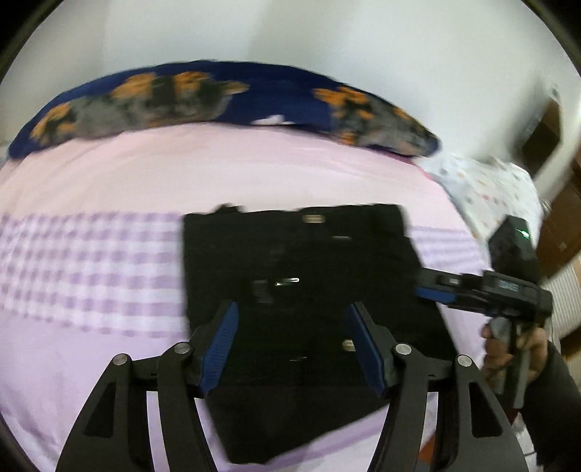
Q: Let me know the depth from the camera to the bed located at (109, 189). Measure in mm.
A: 210 mm
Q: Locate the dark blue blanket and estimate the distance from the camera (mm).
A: (283, 91), 337 mm
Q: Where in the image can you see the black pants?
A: (308, 261)
